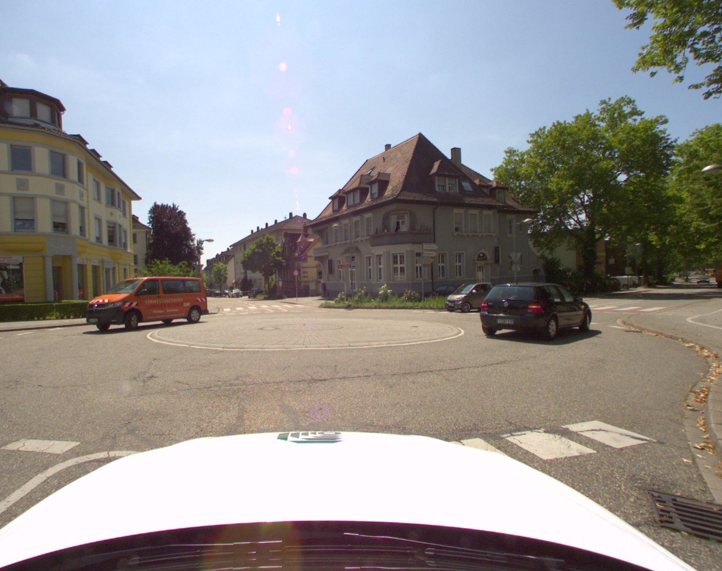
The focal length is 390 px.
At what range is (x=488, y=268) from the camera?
38.1 meters

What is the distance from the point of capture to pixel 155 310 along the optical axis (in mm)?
13787

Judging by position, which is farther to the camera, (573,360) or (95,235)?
(95,235)

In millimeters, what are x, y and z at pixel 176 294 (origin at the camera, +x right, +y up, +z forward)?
(-7439, -351, 14764)

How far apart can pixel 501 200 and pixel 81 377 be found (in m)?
37.7

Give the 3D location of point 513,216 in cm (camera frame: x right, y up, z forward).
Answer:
(1494, 686, 4208)

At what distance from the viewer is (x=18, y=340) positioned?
1058 centimetres

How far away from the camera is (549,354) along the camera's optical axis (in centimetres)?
849

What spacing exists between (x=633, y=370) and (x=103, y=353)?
10305 mm

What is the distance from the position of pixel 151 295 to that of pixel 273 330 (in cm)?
546

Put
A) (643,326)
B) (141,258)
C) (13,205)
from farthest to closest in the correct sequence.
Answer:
(141,258), (13,205), (643,326)

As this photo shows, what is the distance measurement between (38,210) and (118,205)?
42.6 ft

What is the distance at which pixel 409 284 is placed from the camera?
1271 inches

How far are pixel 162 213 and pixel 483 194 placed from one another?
4026cm

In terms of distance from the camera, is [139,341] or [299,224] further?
[299,224]

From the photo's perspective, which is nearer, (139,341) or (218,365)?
(218,365)

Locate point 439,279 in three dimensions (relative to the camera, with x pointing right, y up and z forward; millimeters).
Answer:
(6410, 545, 34682)

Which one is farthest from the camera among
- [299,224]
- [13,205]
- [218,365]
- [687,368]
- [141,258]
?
[299,224]

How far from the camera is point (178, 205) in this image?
53275mm

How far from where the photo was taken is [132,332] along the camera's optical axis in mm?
11908

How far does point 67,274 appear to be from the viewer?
2277cm

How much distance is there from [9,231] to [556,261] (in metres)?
48.0

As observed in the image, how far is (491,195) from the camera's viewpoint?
4297 cm
